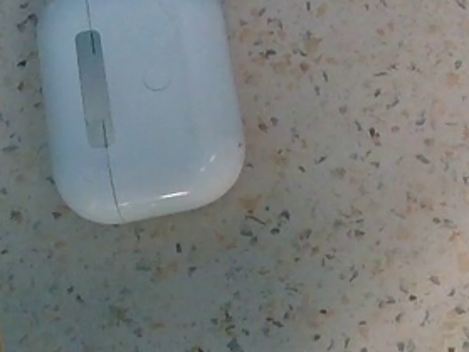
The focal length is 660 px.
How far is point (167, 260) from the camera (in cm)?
16.1
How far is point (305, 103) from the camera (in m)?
0.171
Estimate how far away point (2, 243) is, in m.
0.159
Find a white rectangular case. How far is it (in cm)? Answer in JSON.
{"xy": [140, 95], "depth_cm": 14.8}
